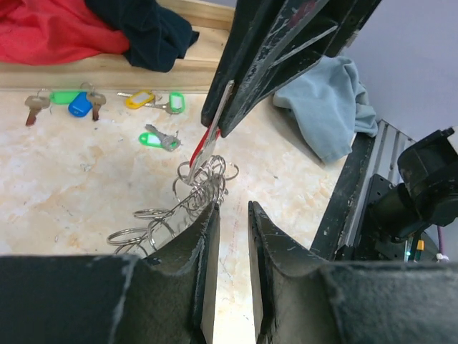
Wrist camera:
Prompt: Of the two objects the grey-blue cloth near (326, 99) and the key near (37, 103), which is at the smaller distance from the gripper's fingertips?
A) the key B) the grey-blue cloth
Response: A

Prompt: Assuming the grey-blue cloth near (326, 99) stays put, should the red cloth near (41, 31) be carried down or up in the picture to reach it?
A) down B) up
Response: A

Prompt: Using the wrist camera's axes, express the position of the key near (37, 103) relative to the dark garment near (159, 36) as left/right, up/down and forward/back distances.
A) right by 16 centimeters, down by 7 centimeters, forward by 2 centimeters B) left by 16 centimeters, up by 7 centimeters, forward by 2 centimeters C) left by 16 centimeters, down by 7 centimeters, forward by 2 centimeters D) right by 16 centimeters, up by 7 centimeters, forward by 2 centimeters
Response: C

Prompt: Without moving the gripper, would the red cloth near (41, 31) need to be moved left to get in line with it?
A) Yes B) No
Response: B

Prompt: Advancing 50 centimeters: do the gripper fingertips stop short of the red cloth near (41, 31)?
A) No B) Yes
Response: A

